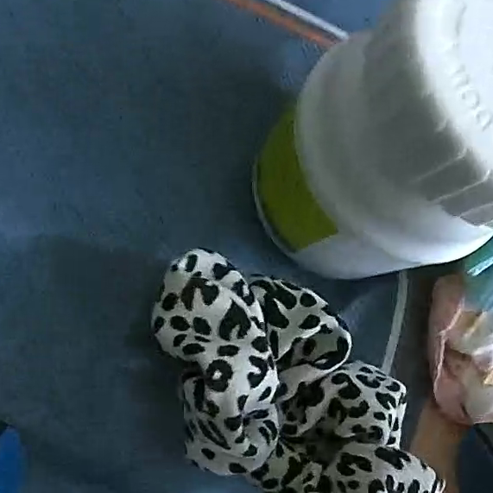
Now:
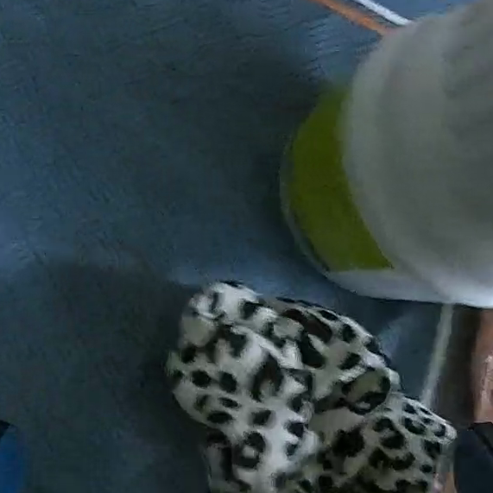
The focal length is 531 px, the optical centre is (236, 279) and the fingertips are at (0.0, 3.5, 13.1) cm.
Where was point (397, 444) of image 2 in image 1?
[352, 394]
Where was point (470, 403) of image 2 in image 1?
[429, 376]
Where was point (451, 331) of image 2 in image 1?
[407, 311]
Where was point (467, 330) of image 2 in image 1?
[422, 310]
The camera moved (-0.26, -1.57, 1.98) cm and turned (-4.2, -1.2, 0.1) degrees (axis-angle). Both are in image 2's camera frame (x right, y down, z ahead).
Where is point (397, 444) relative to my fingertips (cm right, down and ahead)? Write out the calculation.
Same point in image 1: (352, 394)
Lens distortion: large, but it has little effect on this depth
With the camera's turn undone = (352, 394) rotated by (4.2, 1.2, -0.1) degrees = (362, 354)
Parallax in y = 354 − 444 = -90 px
Pixels from centre = 354 − 279 = 75 px
Depth = (focal length × move down − pixels from centre × move ahead) / parallax = (531 × (-1.57) − 75 × 1.98) / (-90) = (-833.67 − 148.5) / (-90) = -982.17 / (-90) = 10.9 cm
Right of the camera ≈ 3.5 cm
Down from the camera ≈ 3.6 cm
From the fingertips = (right, down, depth) − fingertips = (3.5, 3.6, 10.9) − (0.0, 3.5, 13.1) = (3.5, 0.1, -2.2) cm
If I closed now, would that point be between the fingertips? maybe
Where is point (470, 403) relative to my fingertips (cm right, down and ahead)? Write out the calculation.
Same point in image 1: (429, 376)
Lens distortion: large, but it has little effect on this depth
With the camera's turn undone = (429, 376) rotated by (4.2, 1.2, -0.1) degrees = (440, 336)
Parallax in y = 336 − 403 = -67 px
Pixels from centre = 336 − 279 = 57 px
Depth = (focal length × move down − pixels from centre × move ahead) / parallax = (531 × (-1.57) − 57 × 1.98) / (-67) = (-833.67 − 112.86) / (-67) = -946.53 / (-67) = 14.1 cm
Right of the camera ≈ 6.8 cm
Down from the camera ≈ 3.6 cm
From the fingertips = (right, down, depth) − fingertips = (6.8, 3.6, 14.1) − (0.0, 3.5, 13.1) = (6.8, 0.1, 1.0) cm
If I closed now, would that point be between the fingertips? no
